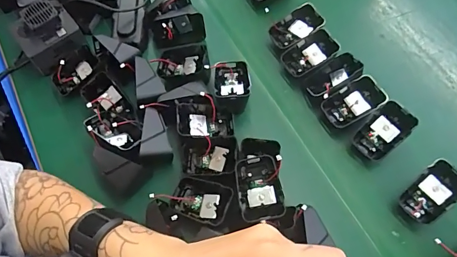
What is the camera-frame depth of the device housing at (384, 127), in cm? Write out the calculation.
Edge pixels: (405, 109), (358, 156)
Physical size parallel to the image plane: about 7.8 cm
Apparent size = sqrt((405 - 358)^2 + (156 - 109)^2) = 66 px
Focal length: about 370 px
Depth = focal length * physical size / apparent size = 370 * 7.8 / 66 = 43.7 cm
